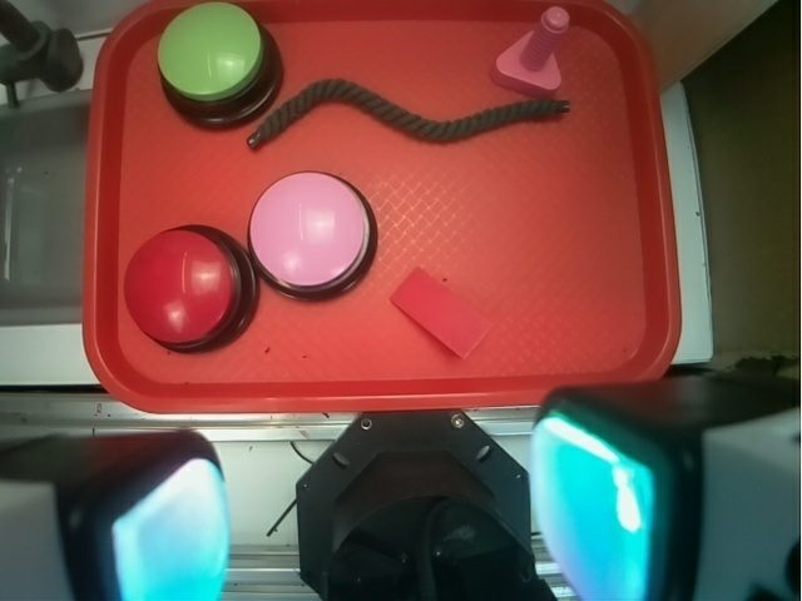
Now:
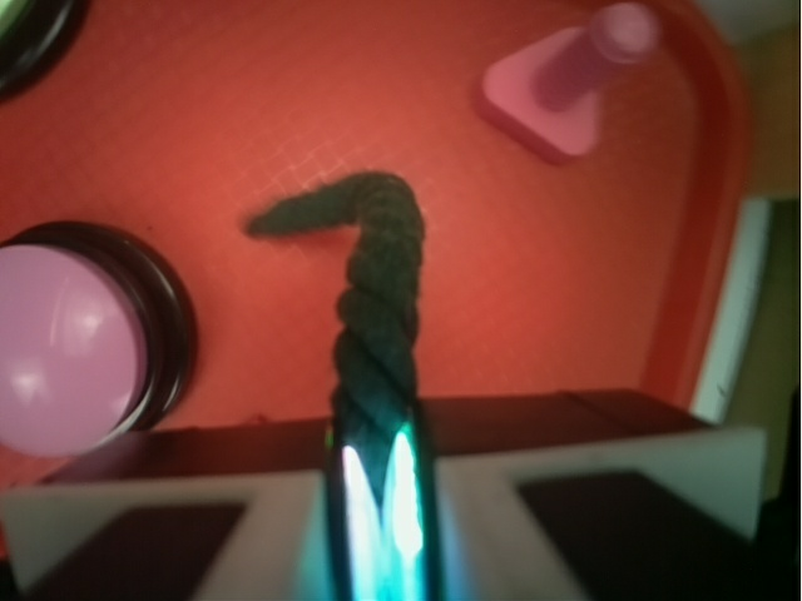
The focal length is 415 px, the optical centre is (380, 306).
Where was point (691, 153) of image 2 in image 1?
[621, 77]
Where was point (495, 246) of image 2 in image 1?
[524, 148]
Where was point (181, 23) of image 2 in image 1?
[336, 70]
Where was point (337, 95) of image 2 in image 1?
[422, 89]
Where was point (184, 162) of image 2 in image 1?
[352, 136]
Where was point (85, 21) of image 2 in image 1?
[285, 76]
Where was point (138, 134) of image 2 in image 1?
[325, 127]
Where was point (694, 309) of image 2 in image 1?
[651, 156]
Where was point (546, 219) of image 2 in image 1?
[549, 129]
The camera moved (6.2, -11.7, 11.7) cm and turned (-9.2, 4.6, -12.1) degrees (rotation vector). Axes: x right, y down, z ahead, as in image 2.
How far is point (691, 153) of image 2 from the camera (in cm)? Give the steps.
Same point in image 1: (621, 77)
Lens distortion: too large to triangulate
Depth ≈ 17.7 cm
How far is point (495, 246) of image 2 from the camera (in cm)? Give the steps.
Same point in image 1: (524, 148)
Lens distortion: small
Corrected for the turn = (524, 148) rotated by (9.2, -4.6, 12.1) degrees = (535, 105)
Parallax in y = 105 - 246 = -141 px
Pixels from centre = 105 - 306 = -201 px
Depth = (focal length * move down - pixels from centre * move ahead) / parallax = (415 * (-11.7) - (-201) * 11.7) / (-141) = (-4855.5 - (-2351.7)) / (-141) = -2503.8 / (-141) = 17.8 cm
